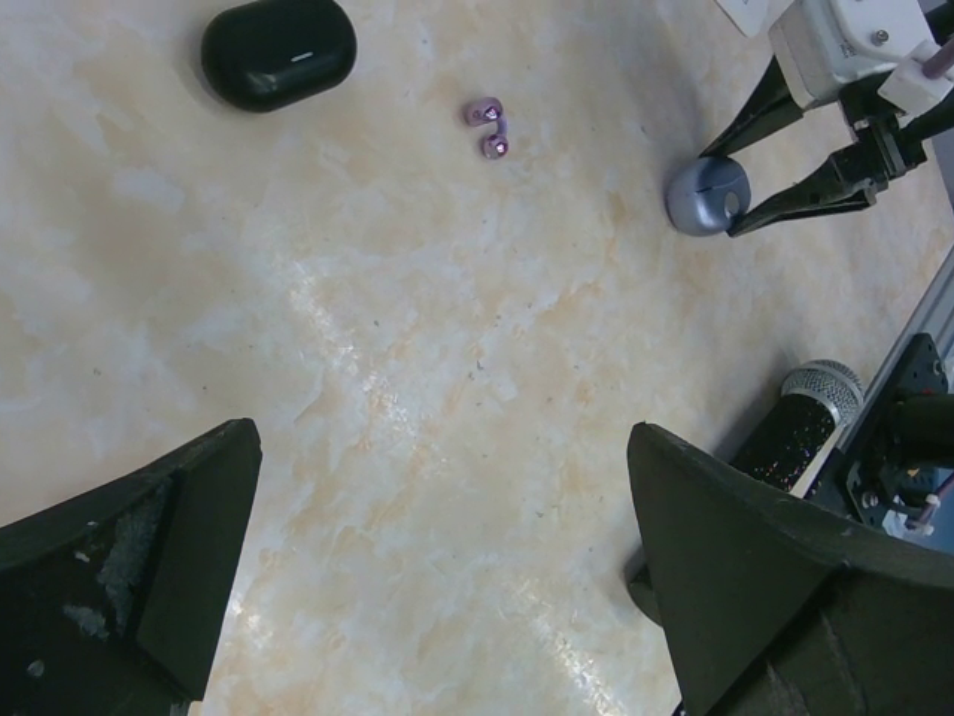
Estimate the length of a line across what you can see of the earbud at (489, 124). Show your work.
Real size ≈ 3.1 cm
Edge pixels: (477, 100), (505, 156)
Size in the image = sqrt((505 - 477)^2 + (156 - 100)^2) = 63 px
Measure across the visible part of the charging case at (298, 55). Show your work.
Real size ≈ 6.2 cm
Edge pixels: (201, 55), (355, 55)
Size in the image = 355 - 201 = 154 px
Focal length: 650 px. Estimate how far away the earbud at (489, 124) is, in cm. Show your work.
Distance from the camera = focal length * real size / size in the image = 650 * 3.1 / 63 = 32.0 cm
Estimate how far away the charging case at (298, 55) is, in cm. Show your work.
Distance from the camera = focal length * real size / size in the image = 650 * 6.2 / 154 = 26.2 cm
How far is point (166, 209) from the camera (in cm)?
24.9
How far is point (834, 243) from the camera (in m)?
0.520
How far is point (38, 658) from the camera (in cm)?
7.0
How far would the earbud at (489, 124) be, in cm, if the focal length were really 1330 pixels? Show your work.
Distance from the camera = focal length * real size / size in the image = 1330 * 3.1 / 63 = 65.4 cm
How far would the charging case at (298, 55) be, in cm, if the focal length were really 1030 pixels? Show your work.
Distance from the camera = focal length * real size / size in the image = 1030 * 6.2 / 154 = 41.5 cm
